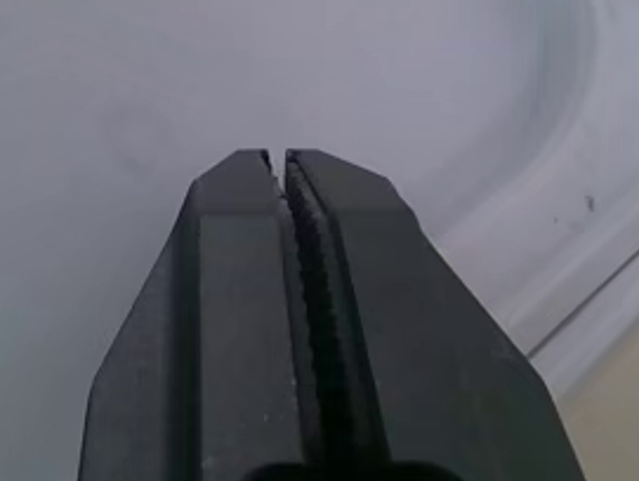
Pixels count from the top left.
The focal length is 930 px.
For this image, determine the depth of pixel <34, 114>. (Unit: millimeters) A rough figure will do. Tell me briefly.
From where the picture was taken, pixel <34, 114> is about 97 millimeters away.
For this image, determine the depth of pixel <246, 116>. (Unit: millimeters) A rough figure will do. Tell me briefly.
From where the picture was taken, pixel <246, 116> is about 108 millimeters away.
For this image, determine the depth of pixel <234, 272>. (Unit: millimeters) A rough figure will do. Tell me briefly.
From where the picture was taken, pixel <234, 272> is about 70 millimeters away.
